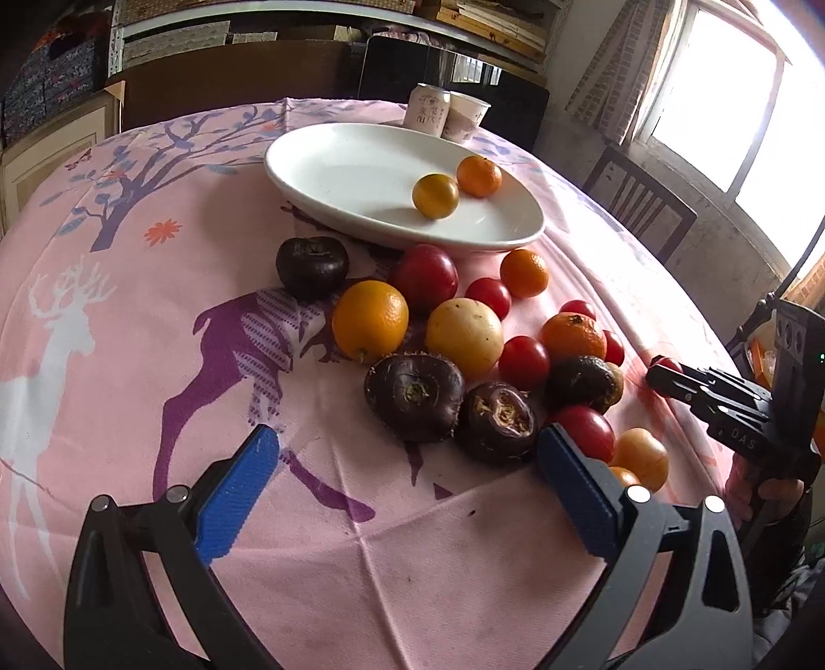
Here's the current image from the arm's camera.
If you sort the small orange near [568, 333] and the dark fruit near [413, 391] by negative x ascending, which is at index 0, the small orange near [568, 333] or the dark fruit near [413, 391]?

The small orange

Which direction, left or right as seen by the camera, moves the small orange near [568, 333] horizontally farther from the dark fruit near [413, 391]?

Right

